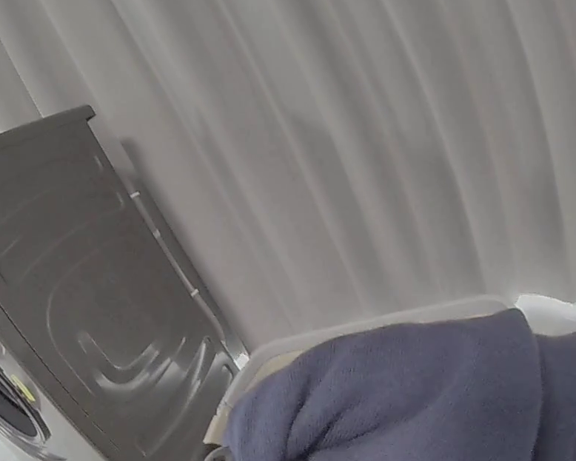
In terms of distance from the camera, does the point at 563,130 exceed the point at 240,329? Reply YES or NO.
NO
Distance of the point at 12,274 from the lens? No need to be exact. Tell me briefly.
Close to 19 inches.
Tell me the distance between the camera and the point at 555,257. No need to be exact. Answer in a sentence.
It's about 30 inches away.
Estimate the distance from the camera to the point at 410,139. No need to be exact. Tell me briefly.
Around 30 inches.
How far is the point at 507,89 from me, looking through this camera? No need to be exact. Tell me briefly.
About 26 inches from the camera.
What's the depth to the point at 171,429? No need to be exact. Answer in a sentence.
The point at 171,429 sits about 26 inches away.
